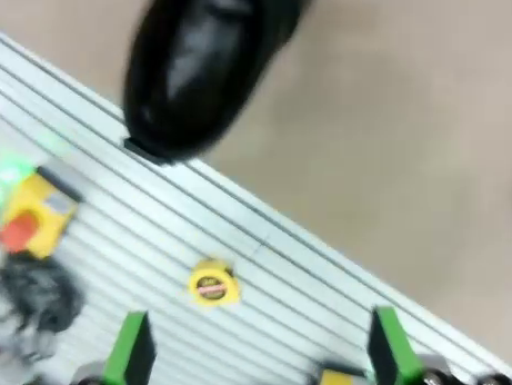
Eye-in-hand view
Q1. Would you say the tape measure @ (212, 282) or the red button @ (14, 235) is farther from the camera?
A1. The tape measure.

